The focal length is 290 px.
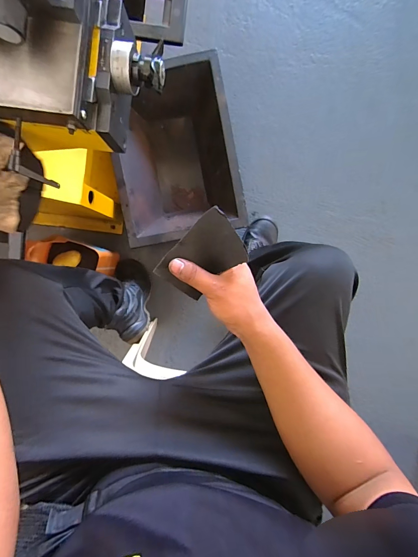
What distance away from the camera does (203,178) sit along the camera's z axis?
0.94 m

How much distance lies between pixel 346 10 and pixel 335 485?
129.5 cm

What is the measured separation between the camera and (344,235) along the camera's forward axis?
3.236 ft

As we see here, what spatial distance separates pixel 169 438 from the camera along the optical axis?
383 millimetres

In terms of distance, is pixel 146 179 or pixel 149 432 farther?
pixel 146 179

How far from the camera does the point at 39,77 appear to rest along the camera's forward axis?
30.9 centimetres

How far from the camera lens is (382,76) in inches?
38.35

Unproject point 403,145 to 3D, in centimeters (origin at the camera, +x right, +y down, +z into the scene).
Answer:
(65.3, -44.5, 98.5)

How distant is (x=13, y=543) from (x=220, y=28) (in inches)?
49.37

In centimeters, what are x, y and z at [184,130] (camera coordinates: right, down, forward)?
(-7.6, -47.0, 92.8)

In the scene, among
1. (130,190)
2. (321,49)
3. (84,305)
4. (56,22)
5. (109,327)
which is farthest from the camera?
(321,49)

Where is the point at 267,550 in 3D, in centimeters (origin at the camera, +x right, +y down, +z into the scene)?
(4.7, 21.5, 23.2)

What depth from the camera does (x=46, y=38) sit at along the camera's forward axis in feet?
1.02

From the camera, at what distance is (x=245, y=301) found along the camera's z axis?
33.9 centimetres

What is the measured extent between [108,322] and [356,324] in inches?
39.23

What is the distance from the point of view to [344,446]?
334 mm

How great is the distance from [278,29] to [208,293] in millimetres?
1046

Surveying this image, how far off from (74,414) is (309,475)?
0.31 meters

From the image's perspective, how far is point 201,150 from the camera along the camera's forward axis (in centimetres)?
92.3

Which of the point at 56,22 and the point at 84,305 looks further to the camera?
the point at 84,305

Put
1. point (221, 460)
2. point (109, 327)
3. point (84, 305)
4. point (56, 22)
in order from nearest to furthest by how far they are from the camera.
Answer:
point (56, 22), point (221, 460), point (84, 305), point (109, 327)

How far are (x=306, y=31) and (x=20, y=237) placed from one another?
3.452 feet

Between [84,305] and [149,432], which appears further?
[84,305]
